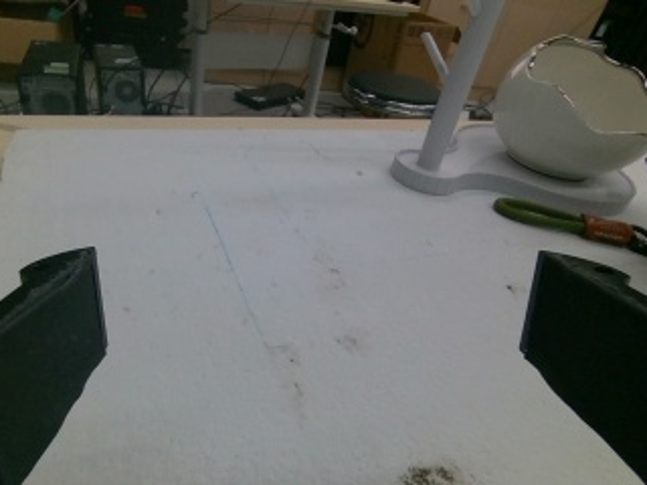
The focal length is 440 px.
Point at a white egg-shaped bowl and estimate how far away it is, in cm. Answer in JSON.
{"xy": [571, 126], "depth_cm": 35.5}
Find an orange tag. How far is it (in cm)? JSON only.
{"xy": [609, 231], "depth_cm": 33.9}
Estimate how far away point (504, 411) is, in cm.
20.2
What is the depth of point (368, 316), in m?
0.241
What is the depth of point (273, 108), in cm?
235.4
